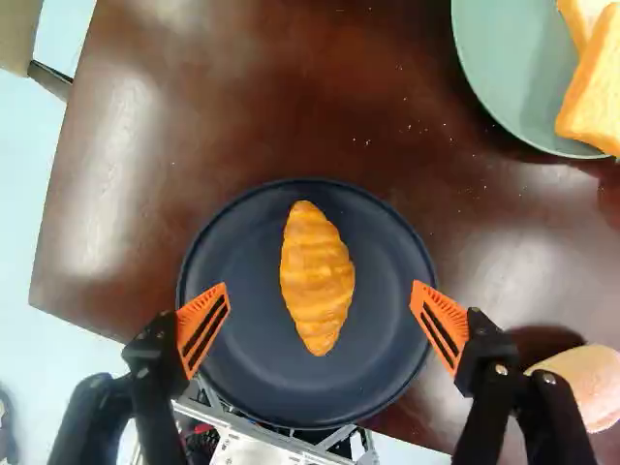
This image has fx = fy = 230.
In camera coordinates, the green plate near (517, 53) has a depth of 8 inches.
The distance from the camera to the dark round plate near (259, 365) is 10 inches.
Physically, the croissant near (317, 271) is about 5 inches in length.
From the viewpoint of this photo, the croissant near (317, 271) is 7 inches away.
